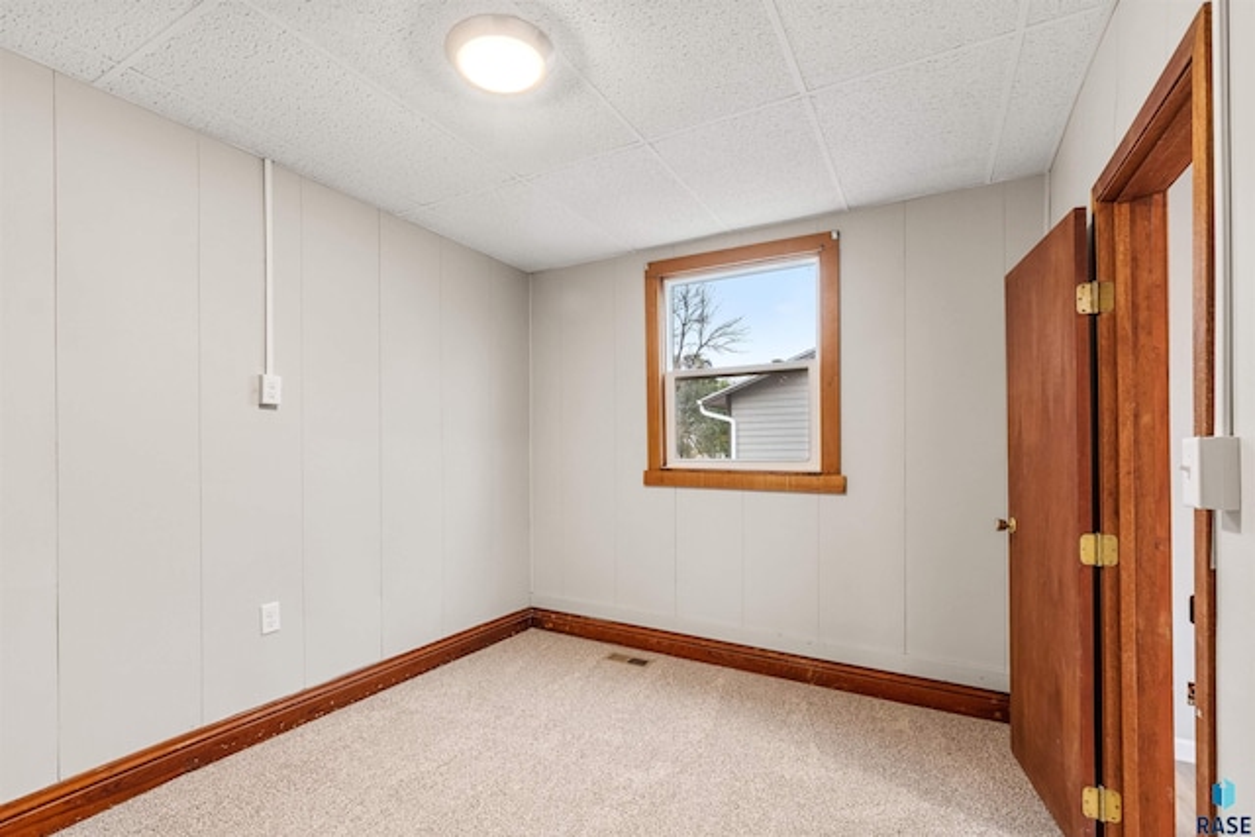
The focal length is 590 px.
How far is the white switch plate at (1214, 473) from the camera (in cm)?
96.9
